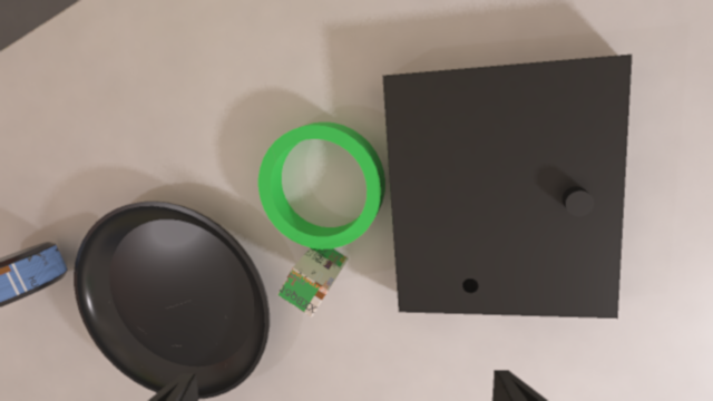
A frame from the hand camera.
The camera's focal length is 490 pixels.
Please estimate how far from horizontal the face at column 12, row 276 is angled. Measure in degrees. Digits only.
55

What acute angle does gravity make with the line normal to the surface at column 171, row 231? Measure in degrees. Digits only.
0

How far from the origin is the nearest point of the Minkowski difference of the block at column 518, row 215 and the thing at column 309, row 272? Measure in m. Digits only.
0.043

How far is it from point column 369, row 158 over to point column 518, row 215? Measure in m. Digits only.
0.111

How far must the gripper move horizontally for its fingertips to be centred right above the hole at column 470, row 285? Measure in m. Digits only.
0.073

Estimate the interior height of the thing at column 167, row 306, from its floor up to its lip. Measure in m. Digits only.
0.019

